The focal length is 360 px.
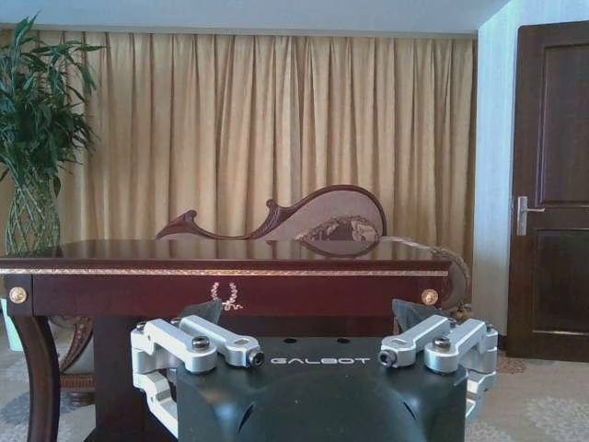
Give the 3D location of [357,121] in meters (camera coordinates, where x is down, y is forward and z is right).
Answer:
(-0.880, 3.102, 0.575)

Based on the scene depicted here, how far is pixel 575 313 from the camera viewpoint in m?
2.181

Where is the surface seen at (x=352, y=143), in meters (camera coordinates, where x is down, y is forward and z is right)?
(-0.692, 3.113, 0.529)

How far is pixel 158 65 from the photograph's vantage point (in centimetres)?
300.0

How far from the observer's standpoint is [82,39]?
2965 millimetres

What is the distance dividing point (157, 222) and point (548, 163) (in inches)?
112.68

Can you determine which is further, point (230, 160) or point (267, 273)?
point (230, 160)

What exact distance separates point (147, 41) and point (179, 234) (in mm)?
1718

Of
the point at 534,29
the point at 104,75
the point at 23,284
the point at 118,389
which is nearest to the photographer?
the point at 23,284

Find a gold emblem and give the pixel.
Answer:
[225, 294]

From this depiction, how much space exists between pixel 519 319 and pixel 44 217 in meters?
3.135

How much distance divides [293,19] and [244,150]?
106.0 centimetres

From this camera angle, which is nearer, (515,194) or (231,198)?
(515,194)

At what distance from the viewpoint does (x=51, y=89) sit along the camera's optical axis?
2.406 m

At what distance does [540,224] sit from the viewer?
218.2 cm

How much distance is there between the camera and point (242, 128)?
9.989ft

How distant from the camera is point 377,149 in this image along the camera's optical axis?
10.222ft

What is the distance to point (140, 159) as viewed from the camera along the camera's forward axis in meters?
3.030
